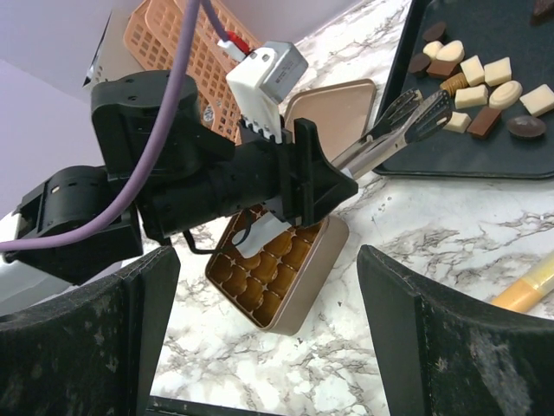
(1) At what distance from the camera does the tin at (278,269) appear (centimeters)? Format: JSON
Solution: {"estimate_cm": 48.8}
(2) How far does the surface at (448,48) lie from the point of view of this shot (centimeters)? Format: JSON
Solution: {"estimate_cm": 46.9}
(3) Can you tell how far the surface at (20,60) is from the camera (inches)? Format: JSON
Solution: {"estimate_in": 33.0}
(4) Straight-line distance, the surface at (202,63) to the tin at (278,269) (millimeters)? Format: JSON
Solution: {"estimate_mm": 440}
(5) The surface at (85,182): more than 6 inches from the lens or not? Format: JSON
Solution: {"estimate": true}
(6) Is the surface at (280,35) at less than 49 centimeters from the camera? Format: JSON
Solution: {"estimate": false}
